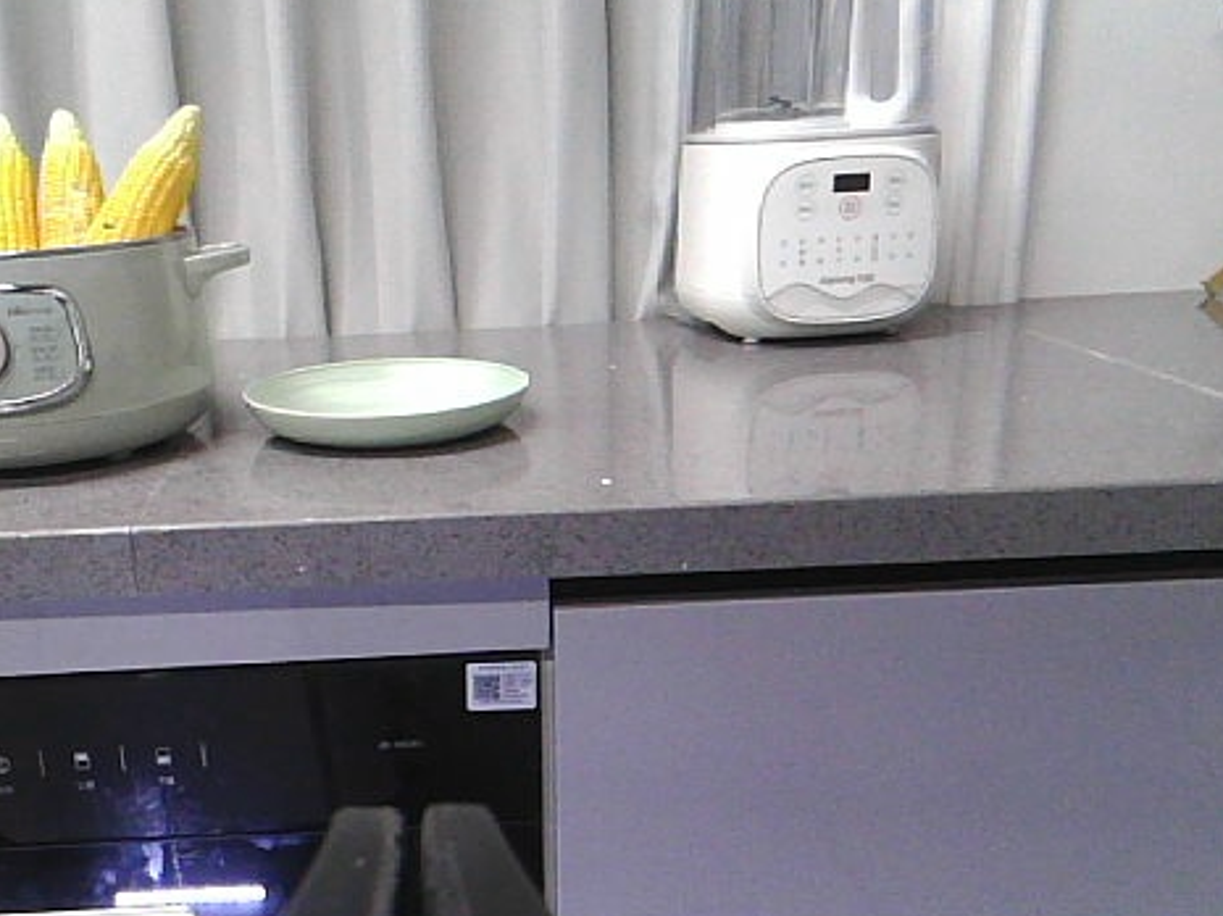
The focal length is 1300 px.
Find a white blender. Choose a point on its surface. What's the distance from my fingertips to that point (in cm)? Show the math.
Where the fingertips would meet: at (421, 902), depth: about 12.0 cm
White blender: at (811, 159), depth: about 109.9 cm
Ahead = object depth - fingertip depth = 109.9 - 12.0 = 97.9 cm
Right of the fingertips: about 32.6 cm
Down from the fingertips: about -38.0 cm
Total distance = sqrt(ahead^2 + right^2 + down^2) = sqrt(97.9^2 + 32.6^2 + (-38.0)^2) = 110.0 cm
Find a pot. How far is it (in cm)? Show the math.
Location: (38, 356)
Edge pixels: (8, 254), (18, 467)
Apparent size = sqrt((18 - 8)^2 + (467 - 254)^2) = 213 px
Real size: about 12.4 cm
Depth = focal length * real size / apparent size = 1300 * 12.4 / 213 = 75.7 cm
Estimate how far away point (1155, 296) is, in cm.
131.5
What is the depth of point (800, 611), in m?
0.749
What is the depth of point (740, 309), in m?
1.141
